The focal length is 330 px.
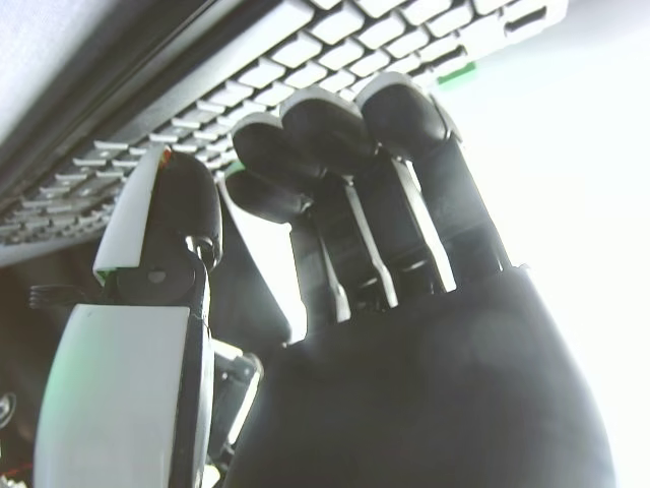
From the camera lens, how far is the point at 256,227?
1.773ft

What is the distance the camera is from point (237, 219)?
54.4 centimetres

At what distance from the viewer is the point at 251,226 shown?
1.778 feet
